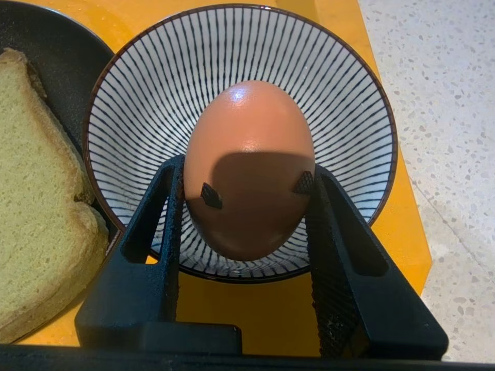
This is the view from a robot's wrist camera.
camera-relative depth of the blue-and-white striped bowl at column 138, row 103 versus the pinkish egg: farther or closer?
farther
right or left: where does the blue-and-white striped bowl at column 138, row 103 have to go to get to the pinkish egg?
right
